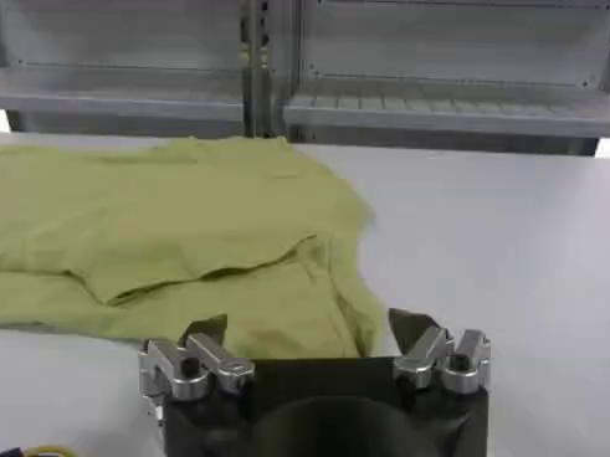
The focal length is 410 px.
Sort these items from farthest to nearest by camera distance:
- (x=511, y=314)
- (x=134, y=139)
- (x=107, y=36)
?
(x=107, y=36) → (x=134, y=139) → (x=511, y=314)

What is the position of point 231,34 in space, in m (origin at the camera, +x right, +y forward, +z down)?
(-0.223, 1.258, -0.591)

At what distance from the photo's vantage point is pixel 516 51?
1.21 meters

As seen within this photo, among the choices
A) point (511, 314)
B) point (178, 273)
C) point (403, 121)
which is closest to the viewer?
point (511, 314)

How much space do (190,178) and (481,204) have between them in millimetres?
300

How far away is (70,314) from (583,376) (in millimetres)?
303

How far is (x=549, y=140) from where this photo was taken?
4.195 feet

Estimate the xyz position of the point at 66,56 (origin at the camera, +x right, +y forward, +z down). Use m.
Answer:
(-0.774, 1.329, -0.557)

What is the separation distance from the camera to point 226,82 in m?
1.19

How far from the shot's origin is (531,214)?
0.39 m

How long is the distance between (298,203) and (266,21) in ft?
1.88

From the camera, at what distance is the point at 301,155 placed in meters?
0.50

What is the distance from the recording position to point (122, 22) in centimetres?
126.8

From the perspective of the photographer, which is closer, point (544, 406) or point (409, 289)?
point (544, 406)

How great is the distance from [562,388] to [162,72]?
4.384 ft

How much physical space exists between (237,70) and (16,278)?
3.813 feet

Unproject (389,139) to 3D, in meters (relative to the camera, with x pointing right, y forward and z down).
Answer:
(0.274, 1.342, -0.287)

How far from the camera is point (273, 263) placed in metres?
0.31

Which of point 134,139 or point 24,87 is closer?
point 134,139

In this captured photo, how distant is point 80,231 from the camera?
343mm

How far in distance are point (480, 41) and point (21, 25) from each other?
1.41m

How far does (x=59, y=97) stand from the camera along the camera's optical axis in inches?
40.45

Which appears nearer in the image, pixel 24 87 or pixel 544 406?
pixel 544 406
